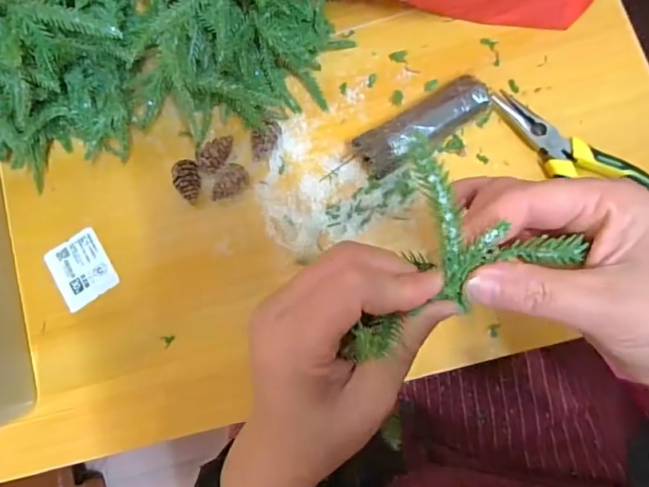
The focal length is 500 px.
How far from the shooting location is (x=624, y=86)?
407mm

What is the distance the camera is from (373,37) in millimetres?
434

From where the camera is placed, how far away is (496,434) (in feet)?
1.351

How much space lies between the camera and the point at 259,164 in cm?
42.1

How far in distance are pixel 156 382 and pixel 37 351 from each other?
0.108m

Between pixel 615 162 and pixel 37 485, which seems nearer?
pixel 615 162

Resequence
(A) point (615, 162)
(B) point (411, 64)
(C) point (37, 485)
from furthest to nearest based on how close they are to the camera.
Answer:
1. (C) point (37, 485)
2. (B) point (411, 64)
3. (A) point (615, 162)

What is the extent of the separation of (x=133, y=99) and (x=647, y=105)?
0.422 metres

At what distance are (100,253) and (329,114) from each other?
0.229 metres

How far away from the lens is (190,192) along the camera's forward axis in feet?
1.334

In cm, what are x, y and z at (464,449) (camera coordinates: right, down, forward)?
(11.9, 17.6, 42.6)

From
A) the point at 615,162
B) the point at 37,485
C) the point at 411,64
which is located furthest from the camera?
the point at 37,485

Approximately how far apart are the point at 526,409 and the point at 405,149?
23.0cm

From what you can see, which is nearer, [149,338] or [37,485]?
[149,338]

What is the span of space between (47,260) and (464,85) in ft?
1.226

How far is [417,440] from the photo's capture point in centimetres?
44.9

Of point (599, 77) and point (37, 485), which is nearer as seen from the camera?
point (599, 77)

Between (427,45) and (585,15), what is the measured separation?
0.130 meters

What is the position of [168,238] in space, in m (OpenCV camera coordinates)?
(-0.133, -0.004, 0.416)

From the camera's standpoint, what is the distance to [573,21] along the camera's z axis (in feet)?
1.362

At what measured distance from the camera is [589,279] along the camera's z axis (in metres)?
0.180

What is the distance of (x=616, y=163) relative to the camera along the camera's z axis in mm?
380

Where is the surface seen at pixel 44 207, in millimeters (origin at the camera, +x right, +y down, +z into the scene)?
(-249, -32, 433)
